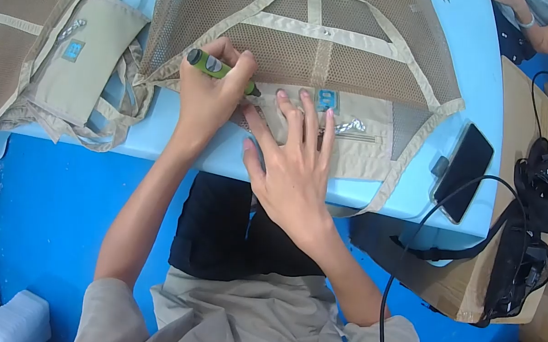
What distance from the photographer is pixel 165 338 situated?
0.983 feet

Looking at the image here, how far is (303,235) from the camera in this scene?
333mm

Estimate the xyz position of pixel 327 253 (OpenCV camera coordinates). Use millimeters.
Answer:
(69, 104, 340)

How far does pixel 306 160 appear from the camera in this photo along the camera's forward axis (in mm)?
334

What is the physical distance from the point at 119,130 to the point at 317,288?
460 millimetres

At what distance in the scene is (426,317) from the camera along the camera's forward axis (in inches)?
47.22

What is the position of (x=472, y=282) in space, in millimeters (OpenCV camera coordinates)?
(412, 210, 431)

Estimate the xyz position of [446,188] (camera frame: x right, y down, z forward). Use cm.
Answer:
(27.4, 2.0, 38.2)

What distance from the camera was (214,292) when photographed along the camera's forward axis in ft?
1.526

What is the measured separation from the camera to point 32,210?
3.293 feet

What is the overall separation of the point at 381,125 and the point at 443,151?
0.123m

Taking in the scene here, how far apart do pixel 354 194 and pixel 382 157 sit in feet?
0.223

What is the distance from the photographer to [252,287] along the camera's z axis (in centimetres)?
49.1

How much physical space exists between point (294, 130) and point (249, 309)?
32.5 centimetres

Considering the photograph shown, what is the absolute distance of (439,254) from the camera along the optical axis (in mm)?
490

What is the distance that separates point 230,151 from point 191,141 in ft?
0.228

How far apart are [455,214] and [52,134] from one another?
0.642 meters

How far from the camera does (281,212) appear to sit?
33.6 centimetres
